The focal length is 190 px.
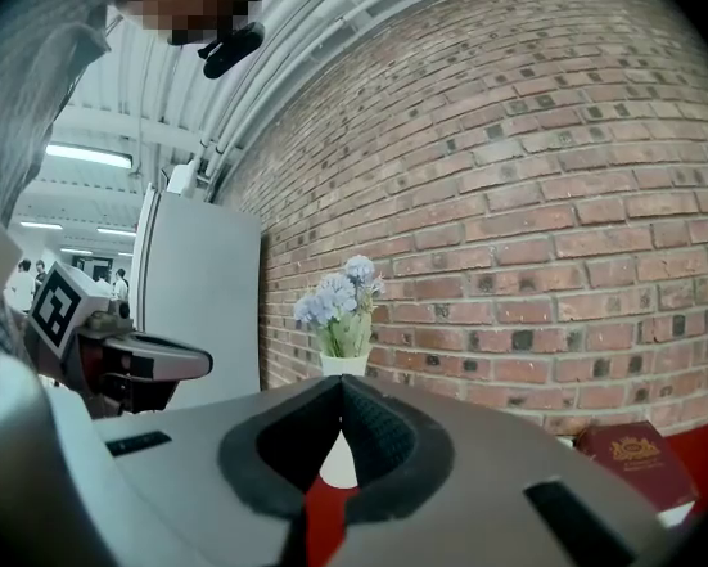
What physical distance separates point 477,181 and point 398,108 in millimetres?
382

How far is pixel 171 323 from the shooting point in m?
0.553

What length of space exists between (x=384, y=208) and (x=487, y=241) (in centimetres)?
28.1

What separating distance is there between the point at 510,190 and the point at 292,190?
85.3cm

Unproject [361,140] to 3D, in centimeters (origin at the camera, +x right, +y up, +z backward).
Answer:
(3.3, 49.9, -59.3)

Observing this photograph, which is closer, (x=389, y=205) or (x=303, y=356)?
(x=389, y=205)

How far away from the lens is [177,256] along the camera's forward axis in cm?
58.8

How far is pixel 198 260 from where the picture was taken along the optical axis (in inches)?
25.69

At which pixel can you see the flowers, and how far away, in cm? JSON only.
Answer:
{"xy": [339, 297], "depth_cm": 27.6}

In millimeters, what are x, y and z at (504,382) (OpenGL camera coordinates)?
(308, -200, -320)

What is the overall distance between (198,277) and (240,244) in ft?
0.794

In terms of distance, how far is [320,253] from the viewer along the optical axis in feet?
2.273

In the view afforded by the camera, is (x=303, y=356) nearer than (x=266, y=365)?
Yes

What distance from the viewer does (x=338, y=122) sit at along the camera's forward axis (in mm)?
676

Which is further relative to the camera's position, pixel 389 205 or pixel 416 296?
pixel 389 205

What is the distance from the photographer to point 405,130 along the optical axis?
0.487m

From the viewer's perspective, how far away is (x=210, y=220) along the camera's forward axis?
2.271 ft

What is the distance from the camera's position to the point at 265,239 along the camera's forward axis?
0.998 meters
